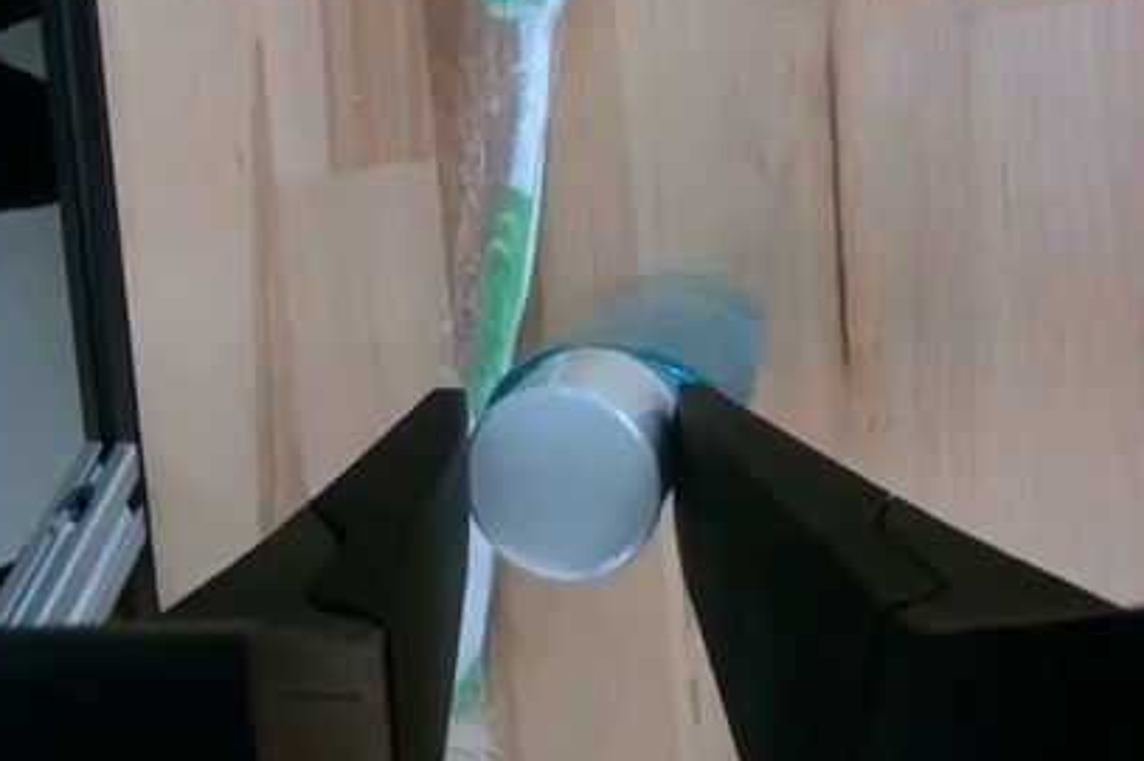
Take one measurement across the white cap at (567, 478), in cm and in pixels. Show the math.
Physical size ≈ 2.6 cm
Opposite edges: (561, 580), (576, 350)
Size in pixels = sqrt((576 - 561)^2 + (580 - 350)^2) = 230 px
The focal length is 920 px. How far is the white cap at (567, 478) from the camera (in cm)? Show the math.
Distance = focal length * physical size / size in pixels = 920 * 2.6 / 230 = 10.4 cm
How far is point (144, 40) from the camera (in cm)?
23.4
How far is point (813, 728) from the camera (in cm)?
7.5
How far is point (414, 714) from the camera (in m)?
0.071
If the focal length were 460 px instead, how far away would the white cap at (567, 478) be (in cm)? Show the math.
Distance = focal length * physical size / size in pixels = 460 * 2.6 / 230 = 5.2 cm
